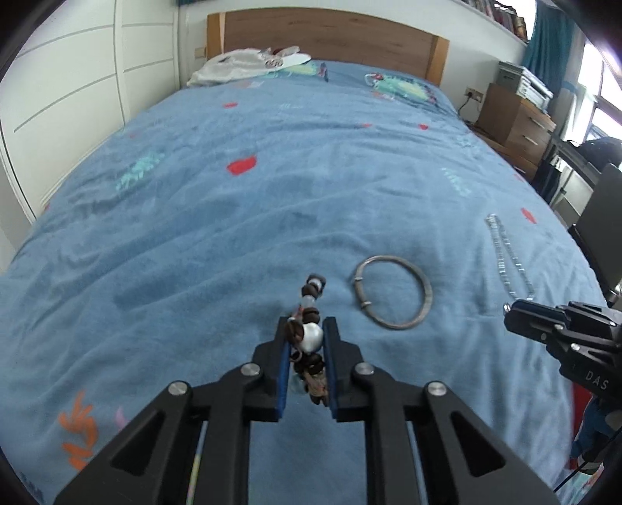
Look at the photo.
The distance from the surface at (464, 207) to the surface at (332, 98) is 57.1 cm.
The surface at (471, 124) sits 126.1 cm from the camera.
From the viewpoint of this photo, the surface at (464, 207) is 28.8 cm away.
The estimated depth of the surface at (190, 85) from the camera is 80.3 cm.
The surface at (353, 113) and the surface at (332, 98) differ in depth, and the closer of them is the surface at (353, 113).
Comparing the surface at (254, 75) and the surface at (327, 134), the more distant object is the surface at (254, 75).
